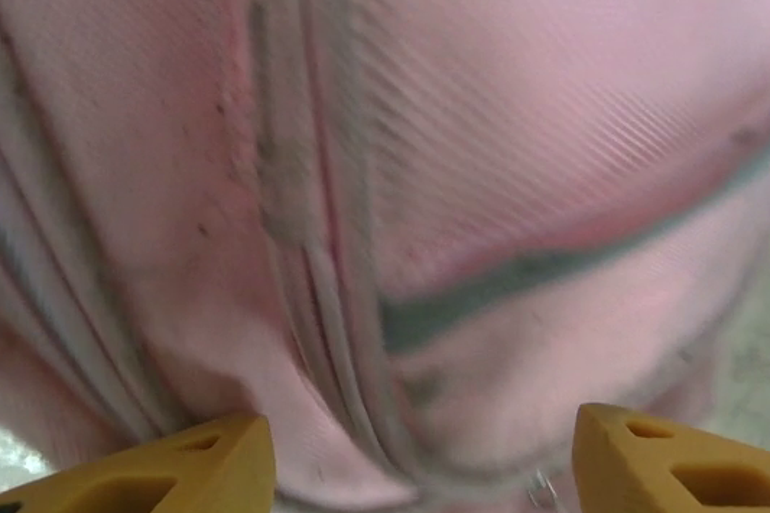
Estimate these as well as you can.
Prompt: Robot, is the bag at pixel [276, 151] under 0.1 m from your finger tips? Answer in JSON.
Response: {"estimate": true}

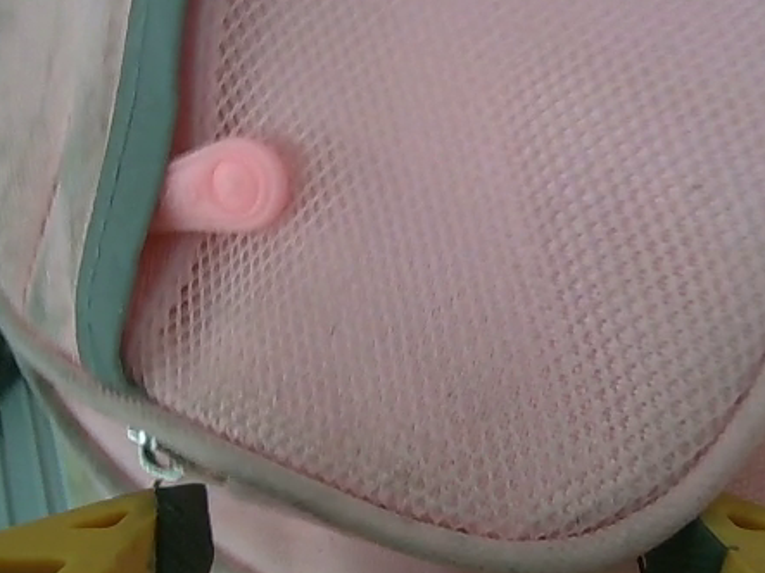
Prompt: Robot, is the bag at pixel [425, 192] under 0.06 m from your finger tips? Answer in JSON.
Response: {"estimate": true}

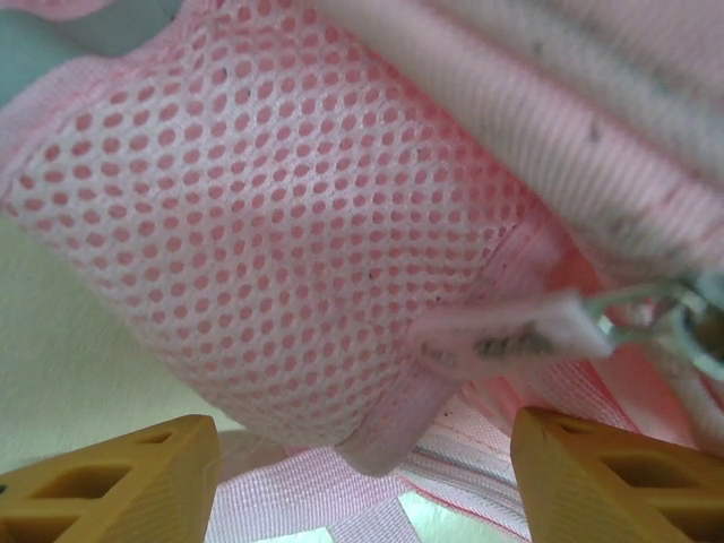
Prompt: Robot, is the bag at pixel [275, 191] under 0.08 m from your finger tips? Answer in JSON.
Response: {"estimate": true}

